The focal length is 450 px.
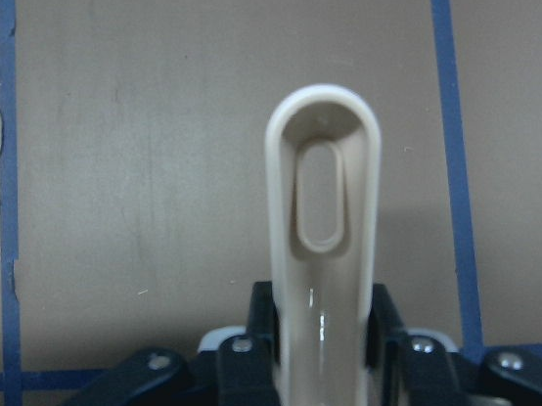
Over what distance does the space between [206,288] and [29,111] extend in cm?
14.6

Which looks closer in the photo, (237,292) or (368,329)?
(368,329)

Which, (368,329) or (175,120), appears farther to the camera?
(175,120)

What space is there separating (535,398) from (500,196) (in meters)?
0.162

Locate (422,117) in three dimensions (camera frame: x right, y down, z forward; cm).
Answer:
(8.3, -4.7, 24.7)

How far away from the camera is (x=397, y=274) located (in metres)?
0.240

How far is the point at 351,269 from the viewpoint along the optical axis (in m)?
0.158

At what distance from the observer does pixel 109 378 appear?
100 millimetres

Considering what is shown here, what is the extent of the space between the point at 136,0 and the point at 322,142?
0.577 feet

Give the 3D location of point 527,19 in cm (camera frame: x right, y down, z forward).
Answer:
(14.3, -10.3, 24.8)

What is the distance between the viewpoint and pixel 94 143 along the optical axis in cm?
25.9

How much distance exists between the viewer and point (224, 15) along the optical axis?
263 millimetres

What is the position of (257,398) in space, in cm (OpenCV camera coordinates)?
(-0.3, 3.9, 9.0)

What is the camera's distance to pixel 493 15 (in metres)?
0.251

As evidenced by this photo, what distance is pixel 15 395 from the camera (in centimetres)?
24.7

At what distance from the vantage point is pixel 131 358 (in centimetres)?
10.6

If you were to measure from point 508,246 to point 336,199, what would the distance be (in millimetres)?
94

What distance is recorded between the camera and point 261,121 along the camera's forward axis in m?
0.254

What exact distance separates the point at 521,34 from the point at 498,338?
0.546 feet

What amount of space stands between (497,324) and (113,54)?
0.852ft

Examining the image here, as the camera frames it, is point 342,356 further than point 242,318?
No
